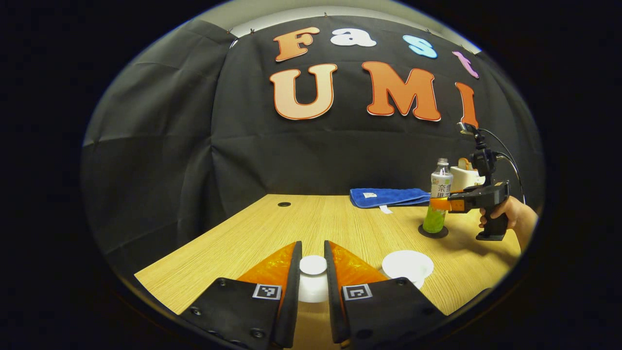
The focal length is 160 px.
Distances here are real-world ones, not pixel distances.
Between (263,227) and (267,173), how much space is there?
1.277ft

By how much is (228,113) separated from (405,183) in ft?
3.057

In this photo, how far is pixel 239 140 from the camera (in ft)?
2.241

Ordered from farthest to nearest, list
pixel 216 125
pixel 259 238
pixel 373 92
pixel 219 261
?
pixel 216 125 > pixel 373 92 > pixel 259 238 > pixel 219 261

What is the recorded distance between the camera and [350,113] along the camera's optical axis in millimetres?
607

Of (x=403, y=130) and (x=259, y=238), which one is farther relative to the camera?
(x=403, y=130)

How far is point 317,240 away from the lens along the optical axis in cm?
36.7

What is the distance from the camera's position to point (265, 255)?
0.291 metres

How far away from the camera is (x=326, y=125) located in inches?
25.50

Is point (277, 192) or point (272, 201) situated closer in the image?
point (272, 201)

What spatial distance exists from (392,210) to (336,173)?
0.311 metres

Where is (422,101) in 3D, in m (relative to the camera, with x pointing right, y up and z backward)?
(0.495, 0.386, -0.484)

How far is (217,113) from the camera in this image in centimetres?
60.8

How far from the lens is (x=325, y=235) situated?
15.42 inches

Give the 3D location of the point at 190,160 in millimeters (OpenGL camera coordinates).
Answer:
(-514, 83, -511)

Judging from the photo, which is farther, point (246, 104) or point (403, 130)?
point (246, 104)

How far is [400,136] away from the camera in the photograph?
581mm

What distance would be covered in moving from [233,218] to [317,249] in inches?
12.84

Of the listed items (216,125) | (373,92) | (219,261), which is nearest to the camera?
(219,261)

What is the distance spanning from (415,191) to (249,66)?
1082 millimetres

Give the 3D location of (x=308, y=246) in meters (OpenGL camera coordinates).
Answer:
(-0.007, -0.186, -0.338)

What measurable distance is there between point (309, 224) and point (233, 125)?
0.621 metres

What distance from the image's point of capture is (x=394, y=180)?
64.8cm
